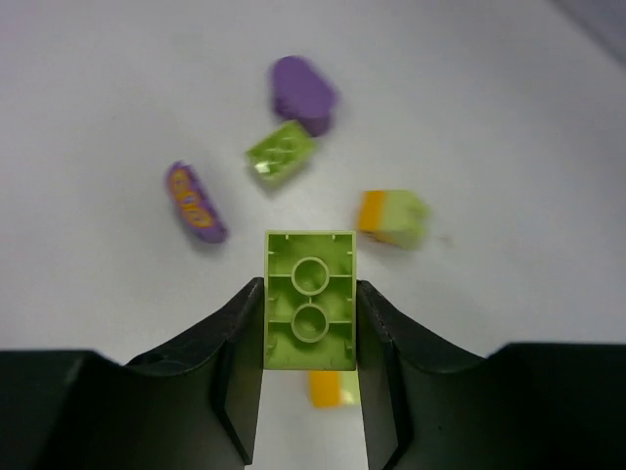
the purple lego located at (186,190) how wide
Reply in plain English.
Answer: I'd put it at 0.8 inches.
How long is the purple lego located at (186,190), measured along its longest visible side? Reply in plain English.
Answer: 2.4 inches.
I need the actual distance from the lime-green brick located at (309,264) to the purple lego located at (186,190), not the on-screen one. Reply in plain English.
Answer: Straight line: 6.3 inches.
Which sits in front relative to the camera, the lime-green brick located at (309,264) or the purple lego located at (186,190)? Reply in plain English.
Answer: The lime-green brick, by the look of it.
